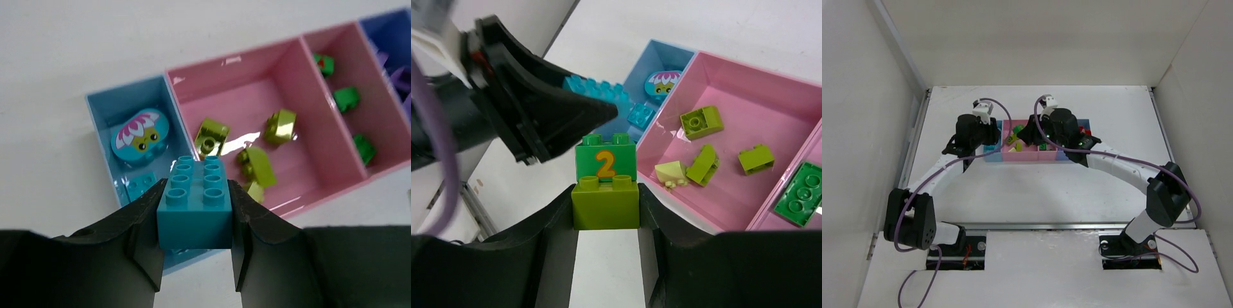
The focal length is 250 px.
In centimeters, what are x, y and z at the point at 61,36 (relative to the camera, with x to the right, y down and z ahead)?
(-17.9, -14.8, 30.4)

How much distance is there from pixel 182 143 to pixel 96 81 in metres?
0.142

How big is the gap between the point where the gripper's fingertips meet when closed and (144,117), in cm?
13.6

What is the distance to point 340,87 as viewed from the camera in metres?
0.322

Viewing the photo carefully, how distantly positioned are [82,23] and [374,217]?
43.6 cm

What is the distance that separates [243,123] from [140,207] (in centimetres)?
22.7

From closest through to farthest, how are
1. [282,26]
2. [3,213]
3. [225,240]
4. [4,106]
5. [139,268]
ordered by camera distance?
1. [139,268]
2. [225,240]
3. [3,213]
4. [4,106]
5. [282,26]

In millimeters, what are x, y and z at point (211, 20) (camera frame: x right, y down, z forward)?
(6, -186, 337)

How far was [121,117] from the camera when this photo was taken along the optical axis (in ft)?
0.885

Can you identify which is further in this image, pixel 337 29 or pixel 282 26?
pixel 282 26

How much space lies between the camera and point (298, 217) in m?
0.295

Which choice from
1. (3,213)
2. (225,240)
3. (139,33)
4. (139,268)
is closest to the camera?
(139,268)

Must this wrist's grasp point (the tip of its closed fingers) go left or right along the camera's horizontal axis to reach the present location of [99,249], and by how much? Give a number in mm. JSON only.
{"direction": "left", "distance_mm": 17}

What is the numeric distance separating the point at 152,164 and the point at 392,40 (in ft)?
1.092

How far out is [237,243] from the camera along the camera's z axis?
92mm

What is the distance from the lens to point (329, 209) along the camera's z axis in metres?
0.302

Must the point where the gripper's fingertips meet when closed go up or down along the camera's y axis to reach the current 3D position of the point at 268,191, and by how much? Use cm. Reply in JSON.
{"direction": "down", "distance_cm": 2.3}

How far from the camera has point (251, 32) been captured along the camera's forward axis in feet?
1.120

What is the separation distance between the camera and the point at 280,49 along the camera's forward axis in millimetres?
272

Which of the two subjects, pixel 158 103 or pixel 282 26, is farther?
pixel 282 26

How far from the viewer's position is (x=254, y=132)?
306 millimetres

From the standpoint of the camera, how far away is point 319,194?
0.260 metres

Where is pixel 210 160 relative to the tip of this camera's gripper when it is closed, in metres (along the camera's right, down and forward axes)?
(0.008, -0.014, 0.002)

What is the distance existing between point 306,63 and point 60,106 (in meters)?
0.276

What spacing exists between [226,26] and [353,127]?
21.4cm

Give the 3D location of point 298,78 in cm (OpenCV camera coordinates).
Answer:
(10.2, -9.0, 28.1)

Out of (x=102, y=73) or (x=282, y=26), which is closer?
(x=102, y=73)
